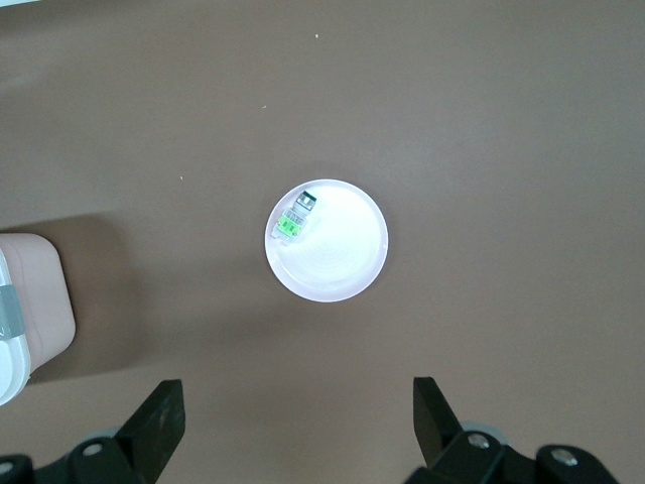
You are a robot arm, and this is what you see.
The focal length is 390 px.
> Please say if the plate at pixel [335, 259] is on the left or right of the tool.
Looks like right.
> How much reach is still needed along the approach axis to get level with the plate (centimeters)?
43.7 centimetres in the pointing direction.
